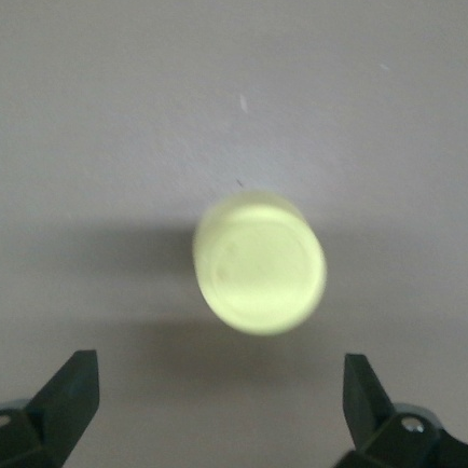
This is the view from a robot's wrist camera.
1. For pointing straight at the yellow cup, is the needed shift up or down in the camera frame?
up
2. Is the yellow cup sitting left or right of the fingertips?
right
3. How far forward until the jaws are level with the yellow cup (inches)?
approximately 1.0 inches
